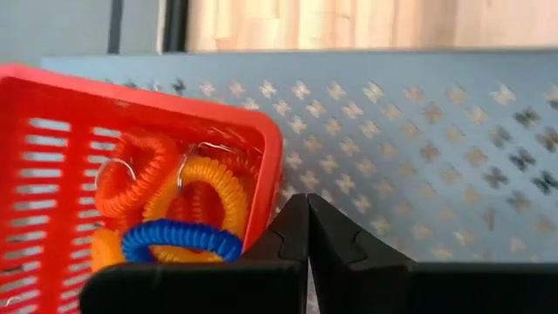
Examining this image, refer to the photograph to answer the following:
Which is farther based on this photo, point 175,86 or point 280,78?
point 175,86

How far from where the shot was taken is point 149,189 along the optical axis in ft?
0.508

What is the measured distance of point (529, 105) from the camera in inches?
4.23

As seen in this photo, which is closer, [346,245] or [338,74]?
[346,245]

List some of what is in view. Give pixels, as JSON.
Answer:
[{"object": "red basket", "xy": [132, 184]}]

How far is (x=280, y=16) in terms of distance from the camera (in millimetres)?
297

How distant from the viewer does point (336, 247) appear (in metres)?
0.067

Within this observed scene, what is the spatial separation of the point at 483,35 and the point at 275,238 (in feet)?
0.912

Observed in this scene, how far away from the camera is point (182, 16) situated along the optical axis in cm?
32.7

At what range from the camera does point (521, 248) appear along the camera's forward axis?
110mm

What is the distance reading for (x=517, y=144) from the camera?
10.9 centimetres

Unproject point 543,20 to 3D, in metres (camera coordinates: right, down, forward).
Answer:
(0.215, -0.114, 0.230)

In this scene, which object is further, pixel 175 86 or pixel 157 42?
pixel 157 42

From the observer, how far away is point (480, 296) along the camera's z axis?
0.034 metres

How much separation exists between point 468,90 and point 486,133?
0.019 meters

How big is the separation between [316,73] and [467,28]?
0.200 meters

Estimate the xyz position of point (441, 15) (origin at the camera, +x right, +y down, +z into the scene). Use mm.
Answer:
(144, -130, 252)

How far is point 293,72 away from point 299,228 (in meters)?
0.086
